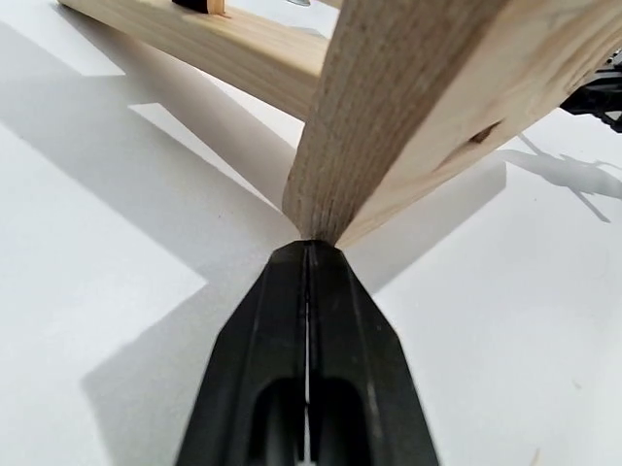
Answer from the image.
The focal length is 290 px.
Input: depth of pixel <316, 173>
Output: Roughly 8.0 centimeters.
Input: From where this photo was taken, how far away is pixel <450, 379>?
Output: Roughly 9.5 centimeters.
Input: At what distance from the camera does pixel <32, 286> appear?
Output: Roughly 7.6 centimeters.
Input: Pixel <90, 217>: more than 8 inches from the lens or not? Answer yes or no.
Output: No.
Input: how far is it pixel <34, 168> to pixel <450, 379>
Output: Roughly 15.4 centimeters.
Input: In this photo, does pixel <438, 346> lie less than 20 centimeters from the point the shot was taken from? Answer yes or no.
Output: Yes.
